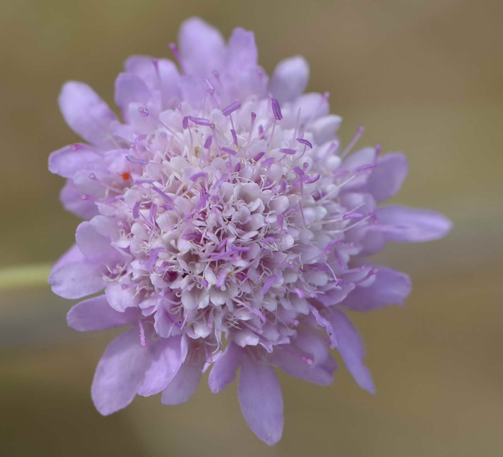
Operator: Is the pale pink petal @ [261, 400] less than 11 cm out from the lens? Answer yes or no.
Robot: yes
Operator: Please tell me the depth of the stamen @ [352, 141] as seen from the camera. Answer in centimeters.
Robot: 6.8 cm or so.
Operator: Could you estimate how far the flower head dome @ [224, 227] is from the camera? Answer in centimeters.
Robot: Roughly 5.9 cm.
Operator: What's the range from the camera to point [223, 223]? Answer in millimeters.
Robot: I'd say 59 mm.
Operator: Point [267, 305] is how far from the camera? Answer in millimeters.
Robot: Estimated at 59 mm.
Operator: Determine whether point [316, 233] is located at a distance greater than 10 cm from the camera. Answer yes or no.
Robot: no
